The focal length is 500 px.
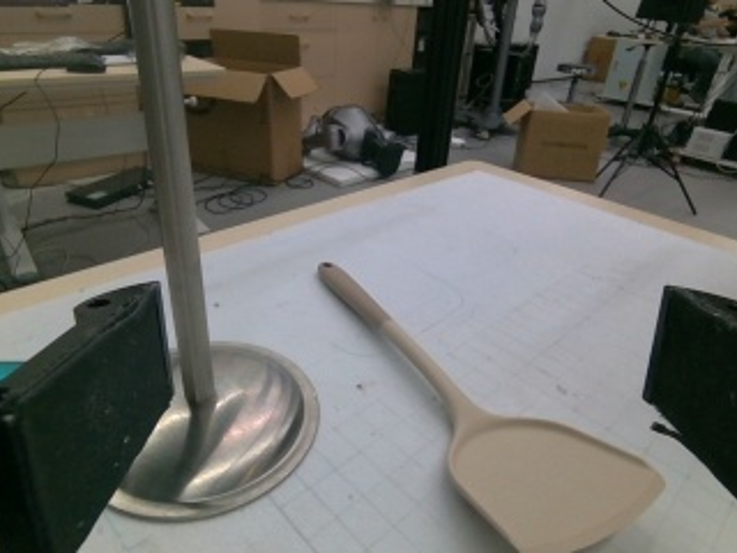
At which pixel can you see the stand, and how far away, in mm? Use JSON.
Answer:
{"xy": [224, 420], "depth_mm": 306}

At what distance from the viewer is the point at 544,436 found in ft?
1.018

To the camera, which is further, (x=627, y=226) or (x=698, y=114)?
(x=698, y=114)

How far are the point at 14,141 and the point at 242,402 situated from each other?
1798 millimetres

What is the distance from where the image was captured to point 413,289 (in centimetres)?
47.1

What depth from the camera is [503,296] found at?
18.54 inches

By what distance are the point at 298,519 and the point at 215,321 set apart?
193 millimetres

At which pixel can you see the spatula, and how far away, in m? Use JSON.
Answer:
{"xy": [549, 473], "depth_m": 0.284}

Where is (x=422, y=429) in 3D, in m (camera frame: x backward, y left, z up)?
(-0.322, -0.034, -0.098)

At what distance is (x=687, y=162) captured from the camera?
135.94 inches

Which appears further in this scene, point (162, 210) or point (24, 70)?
point (24, 70)

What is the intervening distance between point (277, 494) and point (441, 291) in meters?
0.253

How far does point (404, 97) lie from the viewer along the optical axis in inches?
133.75

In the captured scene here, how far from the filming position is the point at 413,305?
0.447m

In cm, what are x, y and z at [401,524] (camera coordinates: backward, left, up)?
(-26.4, -1.7, -13.1)

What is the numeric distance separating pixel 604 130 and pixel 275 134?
1784 mm

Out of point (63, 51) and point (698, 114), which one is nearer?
point (63, 51)

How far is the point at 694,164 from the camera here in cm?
344.4

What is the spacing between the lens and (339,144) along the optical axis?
8.968 ft
